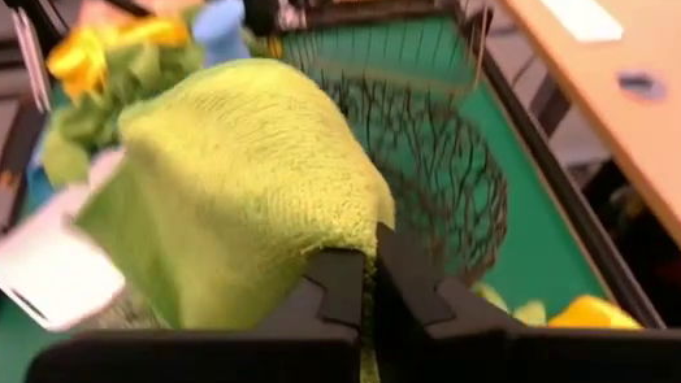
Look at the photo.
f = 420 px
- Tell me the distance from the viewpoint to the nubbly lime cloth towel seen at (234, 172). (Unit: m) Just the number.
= 0.115
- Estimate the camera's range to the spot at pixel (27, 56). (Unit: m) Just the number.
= 0.638
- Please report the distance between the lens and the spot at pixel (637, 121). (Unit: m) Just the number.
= 0.645
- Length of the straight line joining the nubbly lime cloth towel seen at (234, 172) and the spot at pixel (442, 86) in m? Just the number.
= 0.637
